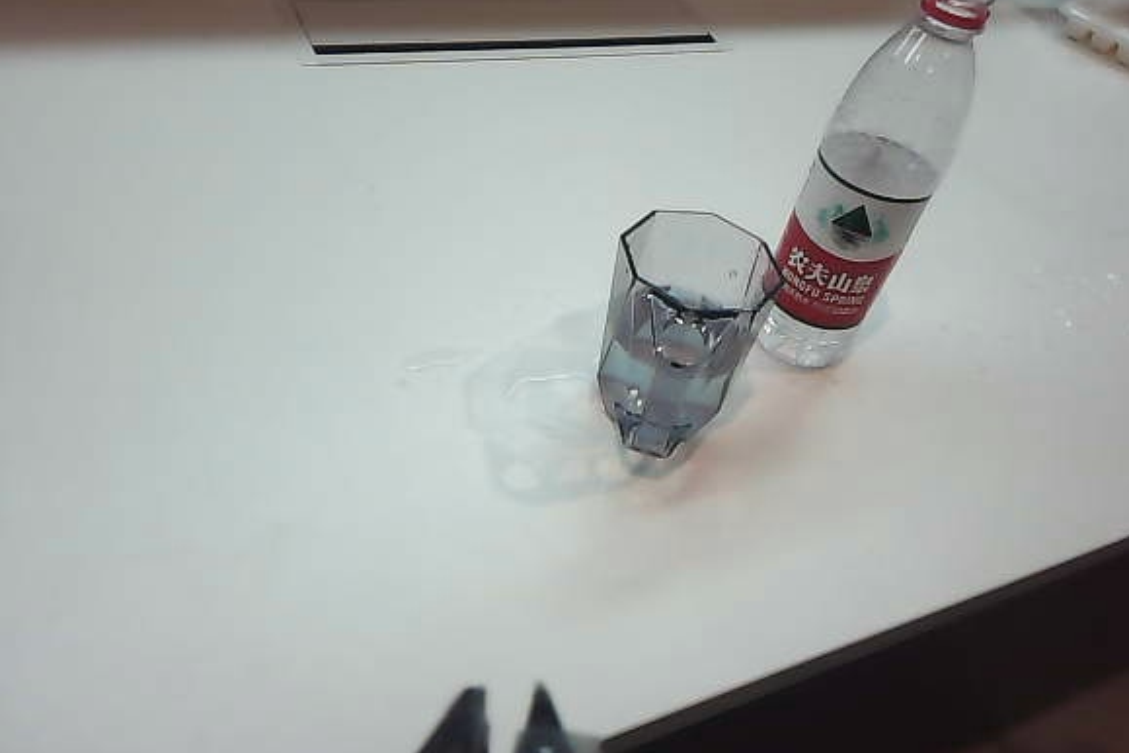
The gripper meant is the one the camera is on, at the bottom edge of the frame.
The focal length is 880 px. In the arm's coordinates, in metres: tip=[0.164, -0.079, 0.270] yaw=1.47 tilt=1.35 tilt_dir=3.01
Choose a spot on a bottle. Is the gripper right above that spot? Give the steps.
Bottle: pixel (886, 147)
Going straight down, the gripper lands: below the picture
Gap right in the picture ≈ 0.167 m
Gap up in the picture ≈ 0.359 m
Picture right, in the arm's axes = (cos(yaw), sin(yaw)) = (cos(1.47), sin(1.47)) = (0.101, 0.995)
Picture up, in the arm's axes = (-sin(yaw), cos(yaw)) = (-0.995, 0.101)
Move = gap right · picture right + gap up · picture up = 0.167 · (0.101, 0.995) + 0.359 · (-0.995, 0.101) = (-0.340, 0.202) m
Goal = tip + move = (0.164, -0.079) + (-0.340, 0.202) = (-0.176, 0.123) m
Distance to move = √((-0.340)² + 0.202²) = 0.395 m
Lined up (within 0.02 m)? 0.395 ≥ 0.02, so no
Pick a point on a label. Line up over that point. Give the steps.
Label: pixel (843, 240)
Going straight down, the gripper lands: below the picture
Gap right in the picture ≈ 0.164 m
Gap up in the picture ≈ 0.357 m
Picture right, in the arm's axes = (cos(yaw), sin(yaw)) = (cos(1.47), sin(1.47)) = (0.101, 0.995)
Picture up, in the arm's axes = (-sin(yaw), cos(yaw)) = (-0.995, 0.101)
Move = gap right · picture right + gap up · picture up = 0.164 · (0.101, 0.995) + 0.357 · (-0.995, 0.101) = (-0.339, 0.199) m
Goal = tip + move = (0.164, -0.079) + (-0.339, 0.199) = (-0.175, 0.120) m
Distance to move = √((-0.339)² + 0.199²) = 0.393 m
Lined up before moving (within 0.02 m)? 0.393 ≥ 0.02, so no
